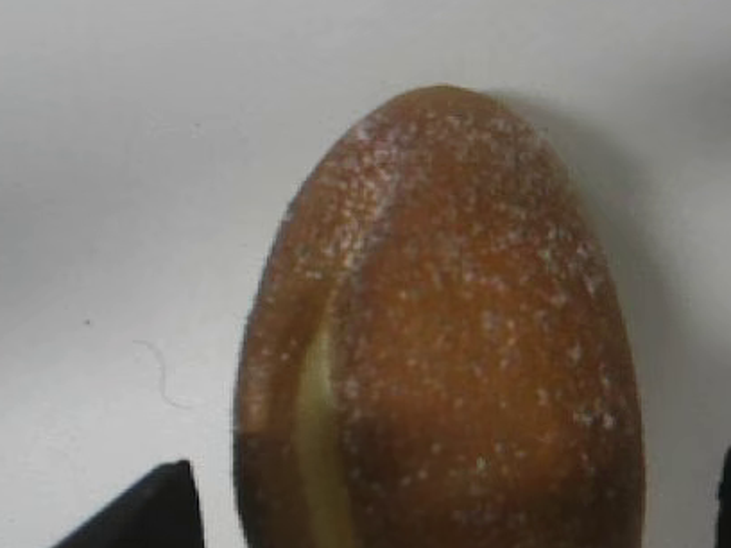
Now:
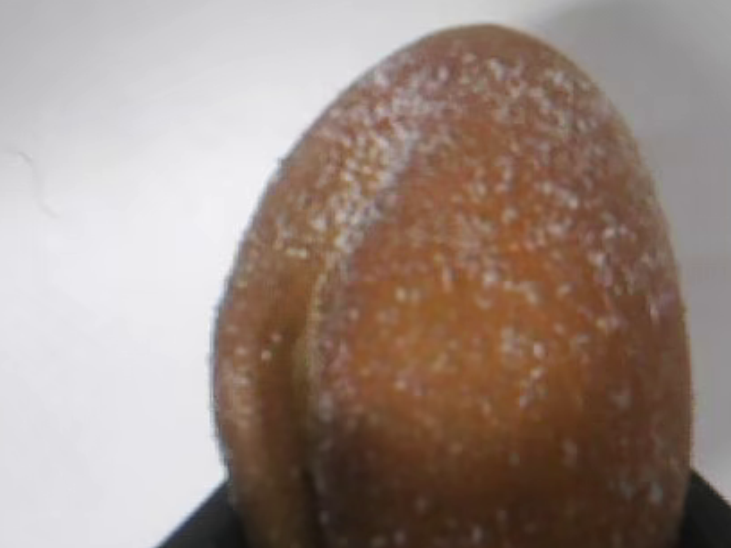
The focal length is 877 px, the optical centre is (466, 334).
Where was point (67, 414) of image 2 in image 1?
out of view
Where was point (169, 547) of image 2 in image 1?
on the gripper
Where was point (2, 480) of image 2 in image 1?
out of view
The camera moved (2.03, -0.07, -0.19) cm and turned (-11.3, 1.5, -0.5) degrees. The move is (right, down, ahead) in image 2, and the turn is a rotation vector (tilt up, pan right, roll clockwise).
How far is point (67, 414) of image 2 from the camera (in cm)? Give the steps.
In image 1: out of view, so can't triangulate
Depth ≈ 20.4 cm
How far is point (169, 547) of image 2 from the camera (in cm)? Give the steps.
In image 1: it moves with the camera, so can't triangulate
Depth ≈ 9.2 cm
